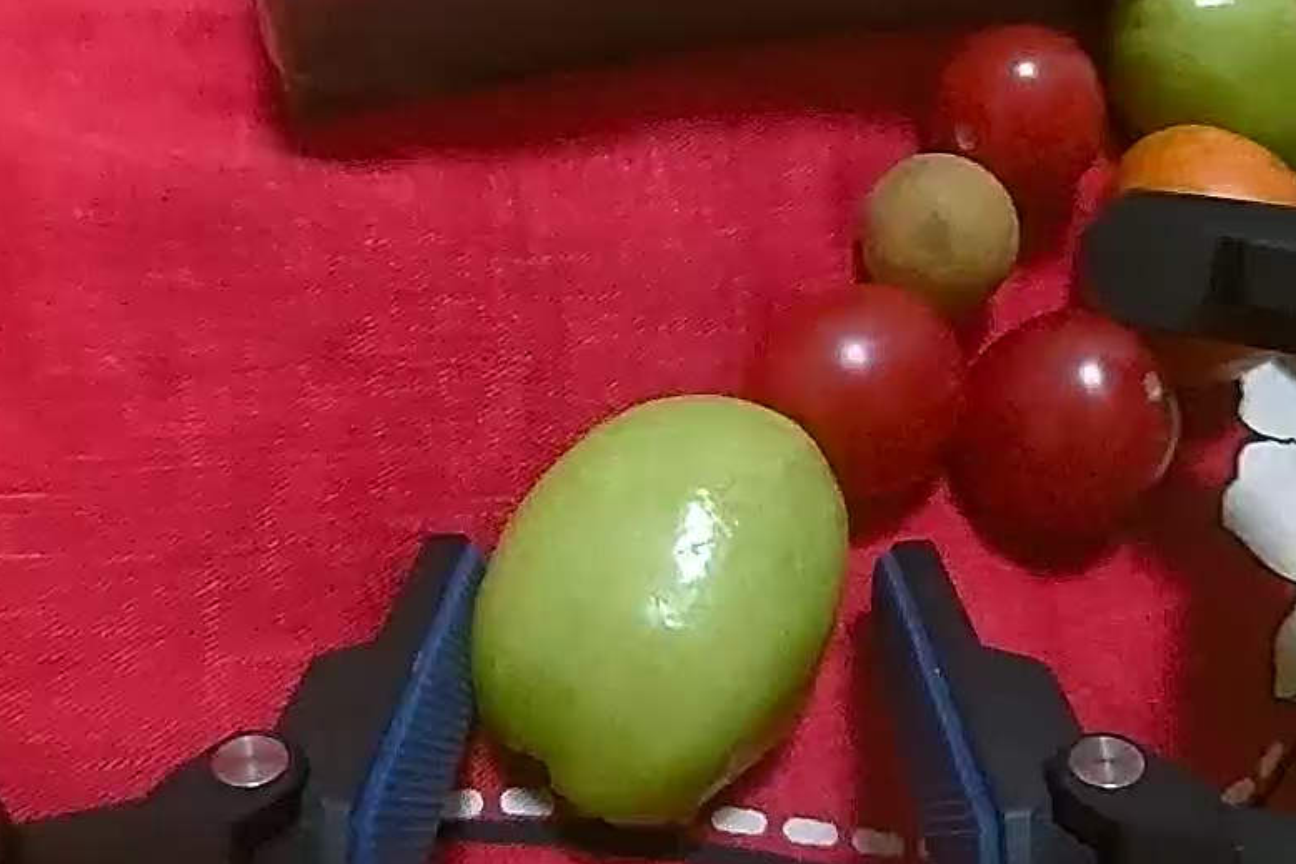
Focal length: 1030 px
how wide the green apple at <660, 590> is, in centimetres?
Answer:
3.6 cm
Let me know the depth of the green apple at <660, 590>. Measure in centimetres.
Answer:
10.0 cm
